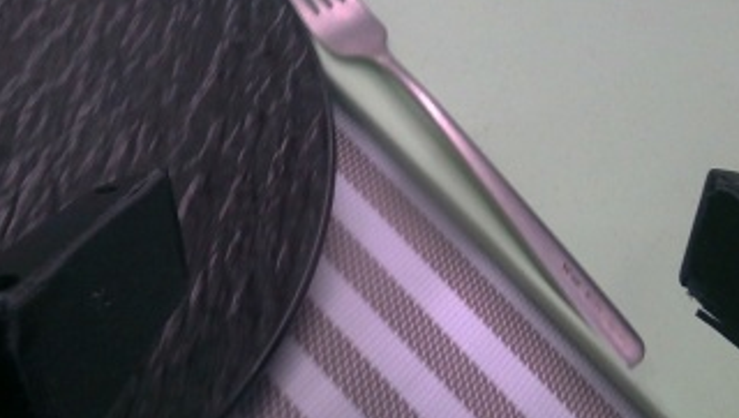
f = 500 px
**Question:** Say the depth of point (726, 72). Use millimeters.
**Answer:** 201 mm

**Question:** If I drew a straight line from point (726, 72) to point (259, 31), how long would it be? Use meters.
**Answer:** 0.187 m

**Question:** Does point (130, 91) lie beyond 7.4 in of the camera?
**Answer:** Nope

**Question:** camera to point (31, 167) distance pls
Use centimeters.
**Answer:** 13.7 cm

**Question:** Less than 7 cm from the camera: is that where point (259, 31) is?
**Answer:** Nope

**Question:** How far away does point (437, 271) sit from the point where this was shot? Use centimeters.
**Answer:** 15.5 cm

